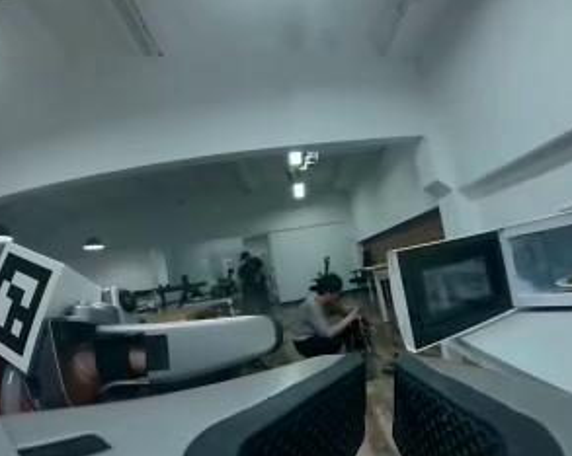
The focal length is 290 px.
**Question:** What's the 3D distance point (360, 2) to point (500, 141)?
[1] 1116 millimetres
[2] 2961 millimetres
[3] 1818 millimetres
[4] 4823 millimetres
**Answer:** [3] 1818 millimetres

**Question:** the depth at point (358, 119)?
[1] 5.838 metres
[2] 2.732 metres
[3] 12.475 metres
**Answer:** [2] 2.732 metres

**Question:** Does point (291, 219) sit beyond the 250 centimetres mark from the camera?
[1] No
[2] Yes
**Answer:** [2] Yes

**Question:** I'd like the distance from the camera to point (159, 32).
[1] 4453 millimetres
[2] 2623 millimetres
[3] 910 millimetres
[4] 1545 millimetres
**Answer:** [2] 2623 millimetres

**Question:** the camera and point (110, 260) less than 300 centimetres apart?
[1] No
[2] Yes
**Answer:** [1] No

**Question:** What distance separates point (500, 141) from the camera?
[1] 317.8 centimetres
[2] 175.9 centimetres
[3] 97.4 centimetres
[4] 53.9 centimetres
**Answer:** [2] 175.9 centimetres

